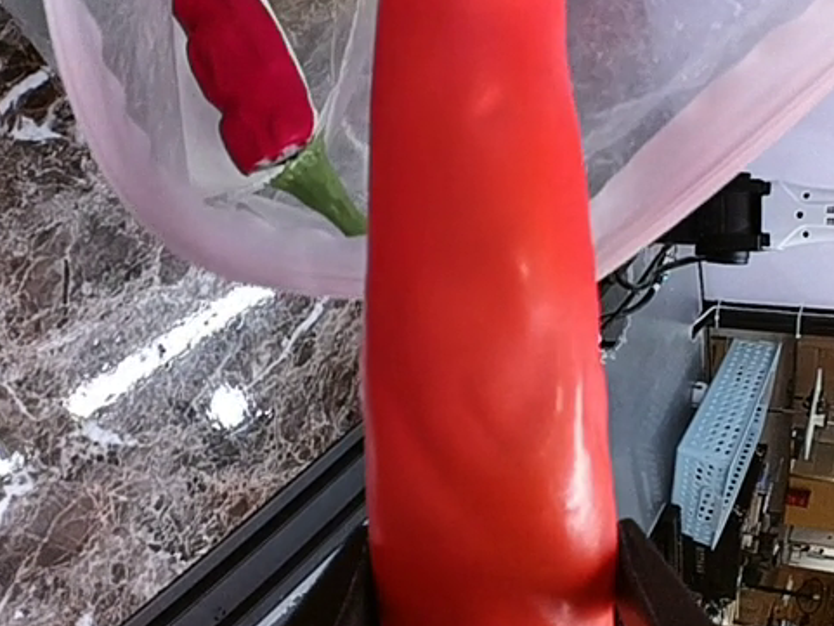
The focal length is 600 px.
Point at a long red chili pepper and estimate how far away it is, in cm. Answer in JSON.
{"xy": [491, 508], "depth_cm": 6.5}
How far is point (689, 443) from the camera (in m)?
0.742
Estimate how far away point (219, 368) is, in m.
0.247
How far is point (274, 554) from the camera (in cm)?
7.9
